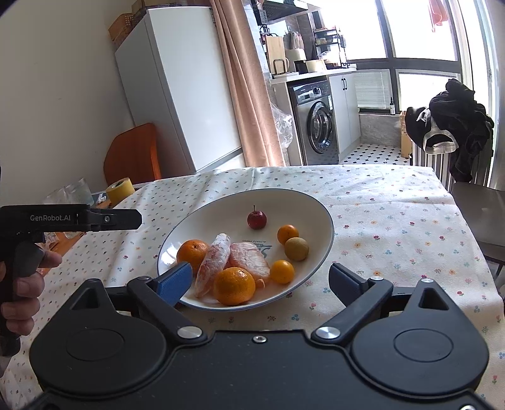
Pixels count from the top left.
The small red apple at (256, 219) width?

About 2.7 centimetres

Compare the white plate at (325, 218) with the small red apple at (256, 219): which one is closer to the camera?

The white plate

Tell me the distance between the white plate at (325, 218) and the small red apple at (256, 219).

About 9.9 centimetres

